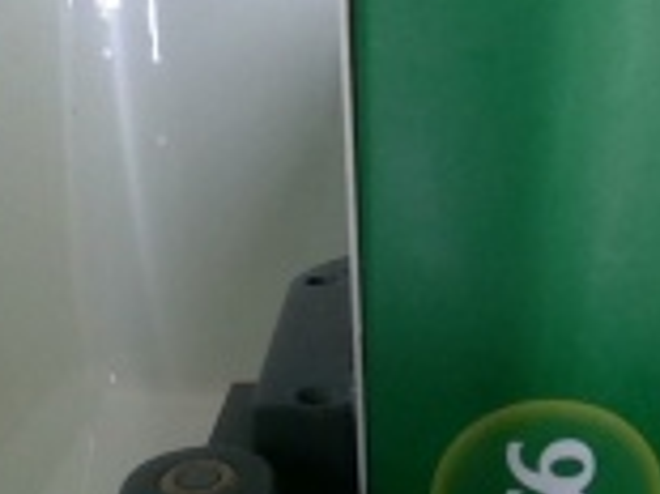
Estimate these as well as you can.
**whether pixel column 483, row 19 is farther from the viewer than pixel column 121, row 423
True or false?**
False.

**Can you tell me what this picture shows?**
A flat green surface with a pale edge and a round emblem fills the right side, next to dark grey gripper-like parts and a glossy whitish surface on the left.

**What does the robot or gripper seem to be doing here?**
Possibly handling or approaching a green item

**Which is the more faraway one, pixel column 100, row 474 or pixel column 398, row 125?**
Pixel column 100, row 474.

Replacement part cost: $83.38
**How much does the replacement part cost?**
The replacement part costs $83.38.

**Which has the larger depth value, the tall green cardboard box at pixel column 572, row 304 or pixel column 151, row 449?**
Pixel column 151, row 449.

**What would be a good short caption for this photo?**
Close-up of a green panel beside dark gripper parts

